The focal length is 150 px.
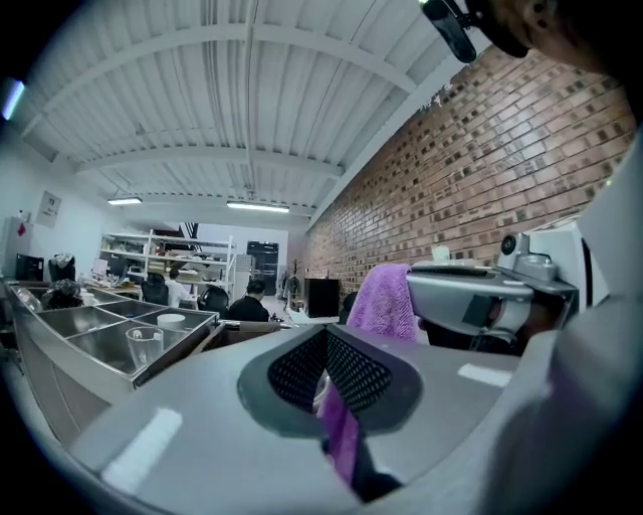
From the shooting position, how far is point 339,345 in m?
0.090

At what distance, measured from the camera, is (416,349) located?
0.212 feet

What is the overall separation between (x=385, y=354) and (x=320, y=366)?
0.055 metres

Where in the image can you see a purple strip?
[341, 444]

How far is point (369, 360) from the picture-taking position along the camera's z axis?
0.066 metres

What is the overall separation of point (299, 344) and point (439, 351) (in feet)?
0.256

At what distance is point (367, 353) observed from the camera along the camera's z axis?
69mm

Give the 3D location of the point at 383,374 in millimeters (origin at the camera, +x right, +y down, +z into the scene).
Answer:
(30, 63, 56)

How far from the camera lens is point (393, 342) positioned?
0.076 metres

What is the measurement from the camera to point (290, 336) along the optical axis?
88mm

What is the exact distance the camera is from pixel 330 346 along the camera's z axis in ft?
0.316

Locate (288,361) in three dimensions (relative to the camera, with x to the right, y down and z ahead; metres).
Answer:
(-0.017, 0.064, 0.070)

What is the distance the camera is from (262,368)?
0.183 feet

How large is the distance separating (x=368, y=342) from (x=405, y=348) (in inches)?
0.85

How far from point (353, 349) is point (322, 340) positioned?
0.087 feet
